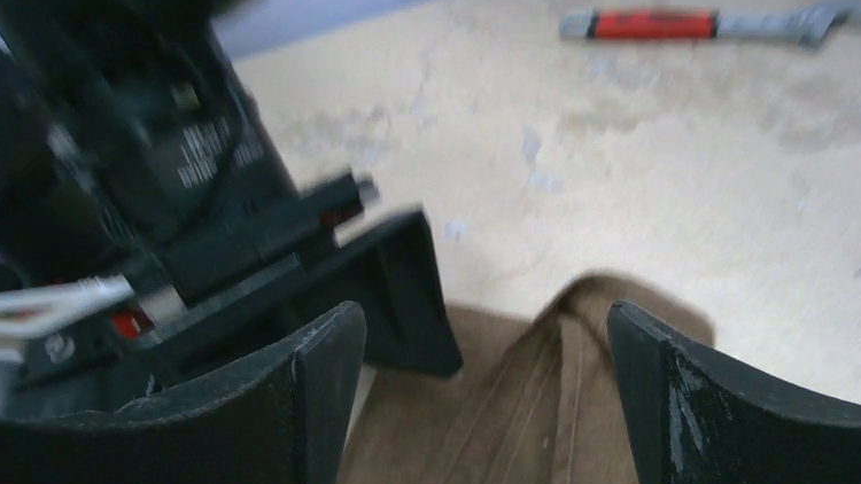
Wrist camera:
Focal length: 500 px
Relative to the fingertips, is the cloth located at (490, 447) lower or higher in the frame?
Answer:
Lower.
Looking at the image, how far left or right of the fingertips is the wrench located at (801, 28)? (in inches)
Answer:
Right: 10 inches.
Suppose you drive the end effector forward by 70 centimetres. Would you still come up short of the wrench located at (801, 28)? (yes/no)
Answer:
No.
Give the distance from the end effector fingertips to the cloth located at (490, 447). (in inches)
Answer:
4 inches.
